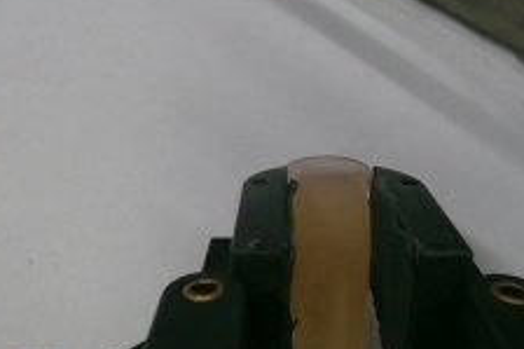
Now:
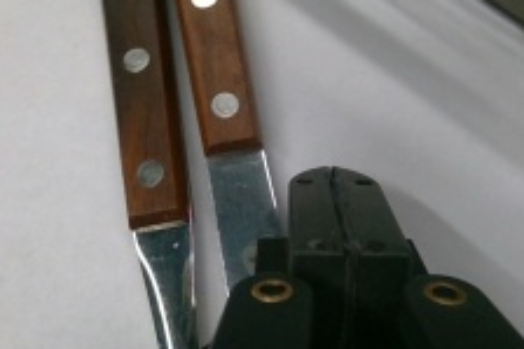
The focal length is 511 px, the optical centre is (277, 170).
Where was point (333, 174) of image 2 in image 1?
on the gripper
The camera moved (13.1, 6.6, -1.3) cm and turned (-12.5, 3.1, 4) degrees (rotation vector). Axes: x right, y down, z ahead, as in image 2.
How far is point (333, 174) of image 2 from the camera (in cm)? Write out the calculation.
In image 1: it moves with the camera, so can't triangulate
Depth ≈ 9.5 cm
